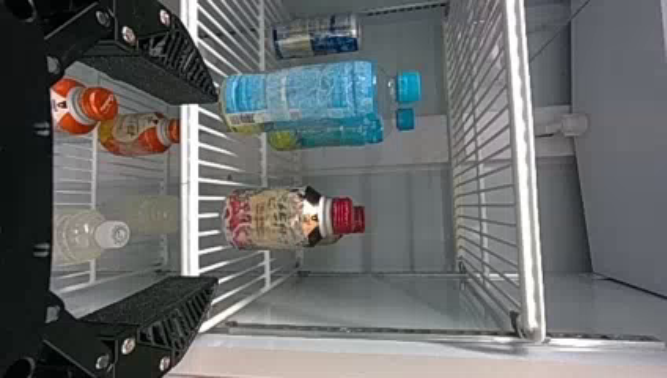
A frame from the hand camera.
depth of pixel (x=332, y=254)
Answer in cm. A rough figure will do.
Around 64 cm.

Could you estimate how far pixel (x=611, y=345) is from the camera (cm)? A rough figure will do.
Around 26 cm.

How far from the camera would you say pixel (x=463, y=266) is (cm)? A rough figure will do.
Around 55 cm.

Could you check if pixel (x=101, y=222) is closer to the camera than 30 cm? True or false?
False.

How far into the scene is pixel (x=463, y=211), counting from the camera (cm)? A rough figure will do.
Around 57 cm.

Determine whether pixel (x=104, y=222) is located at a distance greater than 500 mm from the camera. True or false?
False.

